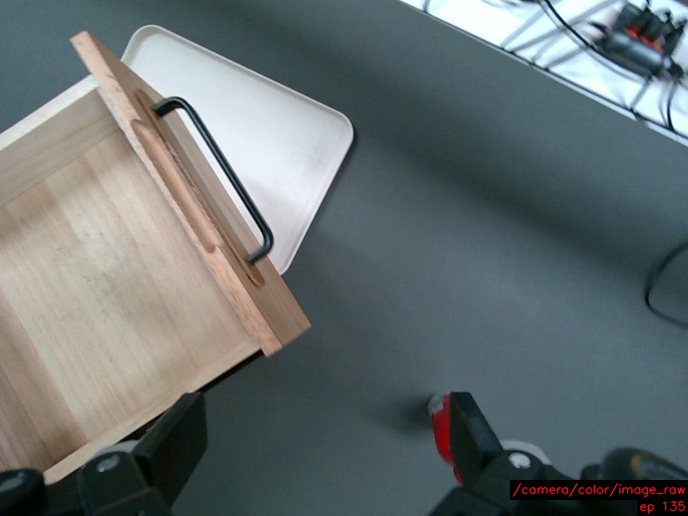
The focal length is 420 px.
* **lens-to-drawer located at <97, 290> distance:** 16.4 in
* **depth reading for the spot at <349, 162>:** 24.0 in
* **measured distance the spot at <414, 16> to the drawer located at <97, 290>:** 21.7 in
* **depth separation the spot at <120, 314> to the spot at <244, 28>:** 8.1 in
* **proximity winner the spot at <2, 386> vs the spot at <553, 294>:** the spot at <2, 386>
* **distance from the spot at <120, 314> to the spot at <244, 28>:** 18.1 in
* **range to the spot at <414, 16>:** 23.6 in
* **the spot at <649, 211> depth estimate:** 22.7 in
